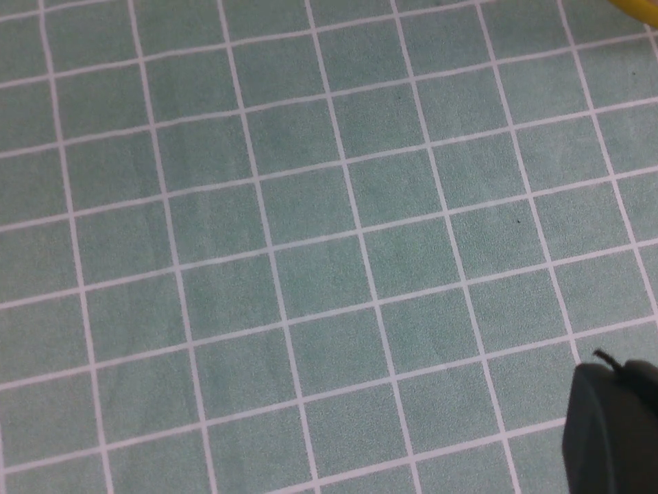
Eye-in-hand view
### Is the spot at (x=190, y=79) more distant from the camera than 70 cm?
No

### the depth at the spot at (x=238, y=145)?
~34.0 cm

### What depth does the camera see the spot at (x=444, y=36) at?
~35.3 cm

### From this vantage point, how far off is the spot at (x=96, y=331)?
~32.0 cm

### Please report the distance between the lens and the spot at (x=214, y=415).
~31.1 cm

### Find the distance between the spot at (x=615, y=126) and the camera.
~34.7 cm

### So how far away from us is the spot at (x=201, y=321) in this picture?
~32.0 cm

